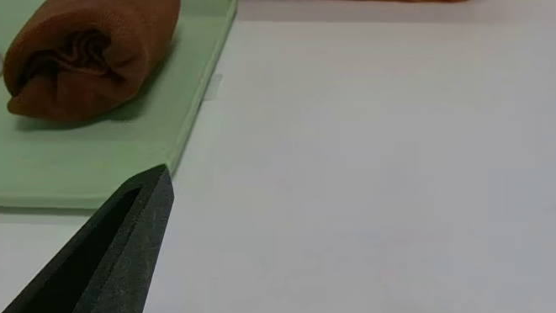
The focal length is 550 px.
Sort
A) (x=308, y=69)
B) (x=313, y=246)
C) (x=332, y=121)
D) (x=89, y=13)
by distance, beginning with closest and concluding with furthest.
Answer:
(x=313, y=246) < (x=89, y=13) < (x=332, y=121) < (x=308, y=69)

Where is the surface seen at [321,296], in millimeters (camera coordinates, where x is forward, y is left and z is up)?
(227, -19, -59)

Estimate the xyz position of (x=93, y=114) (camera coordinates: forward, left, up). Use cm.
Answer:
(32.5, 10.4, 2.3)

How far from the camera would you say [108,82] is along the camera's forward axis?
31.1 centimetres

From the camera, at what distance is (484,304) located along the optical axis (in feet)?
0.71

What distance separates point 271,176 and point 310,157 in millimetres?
26

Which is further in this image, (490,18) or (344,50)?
(490,18)

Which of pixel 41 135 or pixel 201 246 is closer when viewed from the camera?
pixel 201 246

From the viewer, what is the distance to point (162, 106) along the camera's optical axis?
1.133 feet

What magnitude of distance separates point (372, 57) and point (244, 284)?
0.694ft

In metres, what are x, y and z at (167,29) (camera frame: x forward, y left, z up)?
(0.353, 0.067, 0.078)

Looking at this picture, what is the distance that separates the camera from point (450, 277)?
9.05 inches

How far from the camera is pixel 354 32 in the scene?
16.42 inches

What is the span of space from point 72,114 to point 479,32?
0.952 feet

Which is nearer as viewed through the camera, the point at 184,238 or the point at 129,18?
the point at 184,238

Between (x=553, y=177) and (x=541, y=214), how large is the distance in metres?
0.03

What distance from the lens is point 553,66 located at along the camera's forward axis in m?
0.37

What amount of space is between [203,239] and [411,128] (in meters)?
0.14

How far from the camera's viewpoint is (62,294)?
0.286ft

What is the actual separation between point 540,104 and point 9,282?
0.31 m

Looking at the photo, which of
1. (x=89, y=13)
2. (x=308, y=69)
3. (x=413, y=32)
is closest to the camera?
(x=89, y=13)

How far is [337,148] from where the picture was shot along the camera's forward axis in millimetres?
307

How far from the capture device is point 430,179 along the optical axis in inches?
11.09
